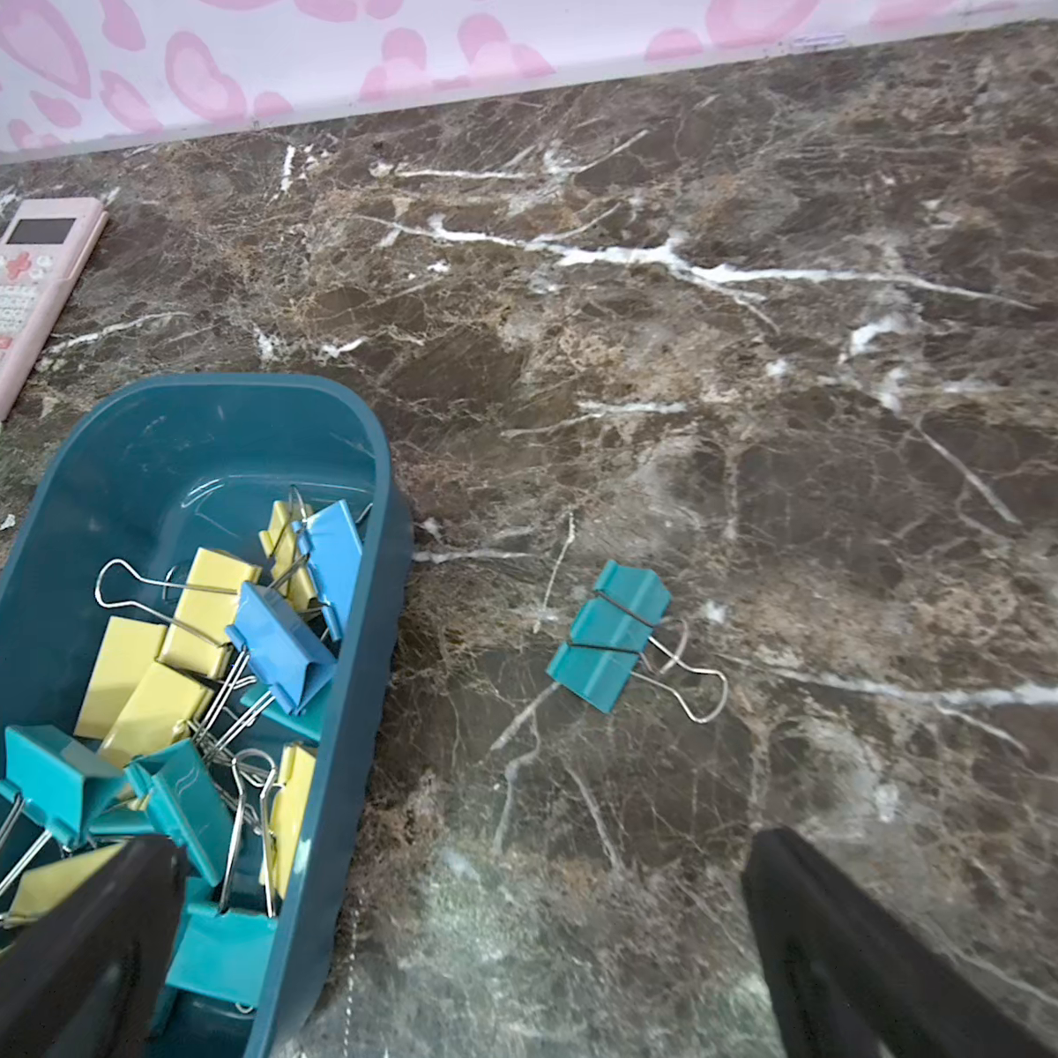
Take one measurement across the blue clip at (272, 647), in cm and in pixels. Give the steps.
Physical span ≈ 2.9 cm
Edges: (250, 667), (303, 621)
Span in pixels = sqrt((303 - 250)^2 + (667 - 621)^2) = 70 px
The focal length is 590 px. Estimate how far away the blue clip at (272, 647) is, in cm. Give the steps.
Distance = focal length * physical span / span in pixels = 590 * 2.9 / 70 = 24.4 cm
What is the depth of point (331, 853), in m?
0.202
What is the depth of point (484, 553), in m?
0.265
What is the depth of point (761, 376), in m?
0.259
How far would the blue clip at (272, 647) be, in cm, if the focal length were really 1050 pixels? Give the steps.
Distance = focal length * physical span / span in pixels = 1050 * 2.9 / 70 = 43.5 cm
